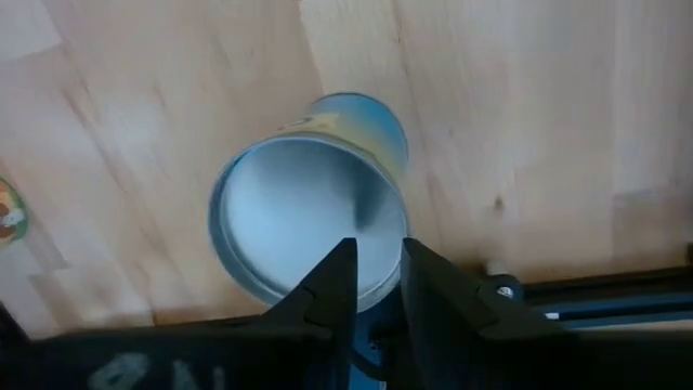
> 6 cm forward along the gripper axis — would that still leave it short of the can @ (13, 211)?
Yes
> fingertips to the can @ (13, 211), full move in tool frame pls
Left: 25.1 cm, down: 4.5 cm, forward: 13.3 cm
